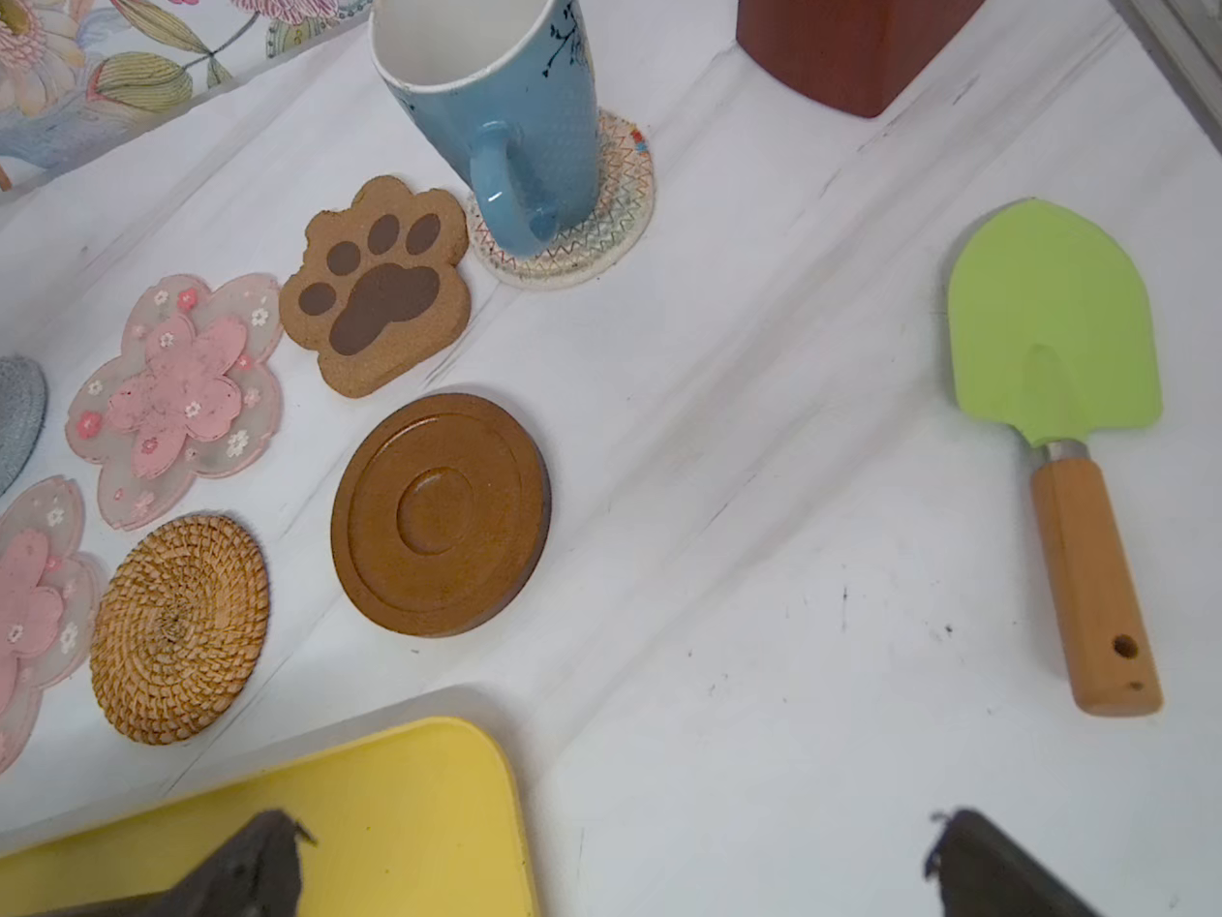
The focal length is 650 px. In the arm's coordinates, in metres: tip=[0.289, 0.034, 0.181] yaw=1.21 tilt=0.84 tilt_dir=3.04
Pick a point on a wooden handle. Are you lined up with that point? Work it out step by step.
Wooden handle: at (1089, 571)
Where the gripper would land if lowered vertically: (721, 768)
Gap right in the image ≈ 0.125 m
Gap up in the image ≈ 0.059 m
Image right, in the arm's axes = (cos(yaw), sin(yaw)) = (cos(1.21), sin(1.21)) = (0.353, 0.936)
Image up, in the arm's axes = (-sin(yaw), cos(yaw)) = (-0.936, 0.353)
Move = gap right × image right + gap up × image up = 0.125 × (0.353, 0.936) + 0.059 × (-0.936, 0.353) = (-0.011, 0.138) m
Goal = tip + move = (0.289, 0.034) + (-0.011, 0.138) = (0.278, 0.172) m
Distance to move = √((-0.011)² + 0.138²) = 0.138 m
Lined up (within 0.02 m)? 0.138 ≥ 0.02, so no
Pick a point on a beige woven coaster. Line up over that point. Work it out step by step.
Beige woven coaster: at (178, 632)
Where the gripper would land if lowered vertically: (721, 768)
Gap right in the image ≈ -0.268 m
Gap up in the image ≈ 0.056 m
Image right, in the arm's axes = (cos(yaw), sin(yaw)) = (cos(1.21), sin(1.21)) = (0.353, 0.936)
Image up, in the arm's axes = (-sin(yaw), cos(yaw)) = (-0.936, 0.353)
Move = gap right × image right + gap up × image up = -0.268 × (0.353, 0.936) + 0.056 × (-0.936, 0.353) = (-0.147, -0.231) m
Goal = tip + move = (0.289, 0.034) + (-0.147, -0.231) = (0.142, -0.197) m
Distance to move = √((-0.147)² + (-0.231)²) = 0.274 m
Lined up to begin with (within 0.02 m)? 0.274 ≥ 0.02, so no
